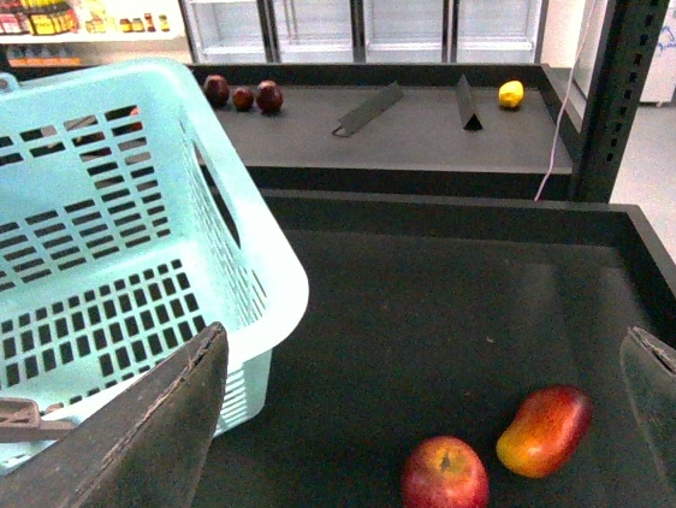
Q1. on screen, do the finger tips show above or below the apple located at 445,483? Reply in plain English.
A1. In the picture, the finger tips are above the apple located at 445,483.

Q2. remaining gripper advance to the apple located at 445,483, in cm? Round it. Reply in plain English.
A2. Along the tool axis, the apple located at 445,483 sits beyond the tool tip by 17 centimetres.

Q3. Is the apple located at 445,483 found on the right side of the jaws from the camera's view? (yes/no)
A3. yes

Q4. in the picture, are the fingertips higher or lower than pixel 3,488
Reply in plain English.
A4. The fingertips are higher in the picture.

